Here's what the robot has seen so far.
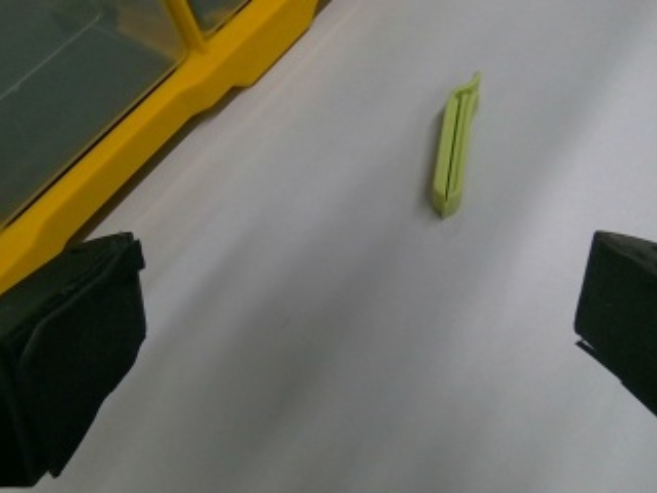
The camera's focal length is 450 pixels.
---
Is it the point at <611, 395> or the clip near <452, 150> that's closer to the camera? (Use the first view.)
point at <611, 395>
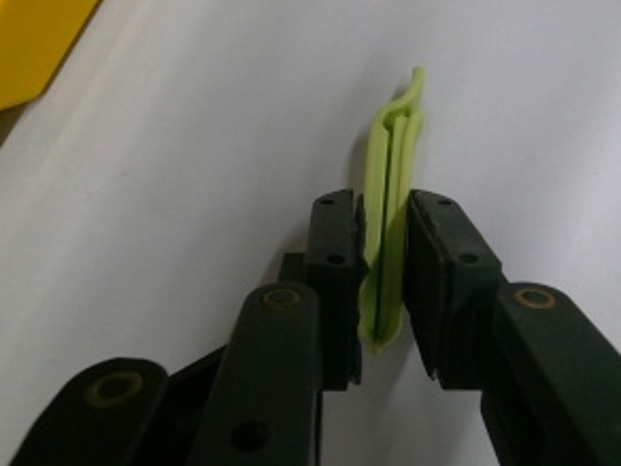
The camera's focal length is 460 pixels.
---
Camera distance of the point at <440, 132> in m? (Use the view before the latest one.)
0.19
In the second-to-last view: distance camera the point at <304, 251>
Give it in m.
0.17
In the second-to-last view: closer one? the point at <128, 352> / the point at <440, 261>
point at <128, 352>
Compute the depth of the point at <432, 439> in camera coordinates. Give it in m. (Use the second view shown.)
0.10
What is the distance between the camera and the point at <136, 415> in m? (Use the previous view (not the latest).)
0.15
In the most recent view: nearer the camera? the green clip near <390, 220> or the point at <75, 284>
green clip near <390, 220>
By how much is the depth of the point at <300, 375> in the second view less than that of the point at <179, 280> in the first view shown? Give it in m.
0.12
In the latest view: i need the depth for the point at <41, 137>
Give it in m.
0.13
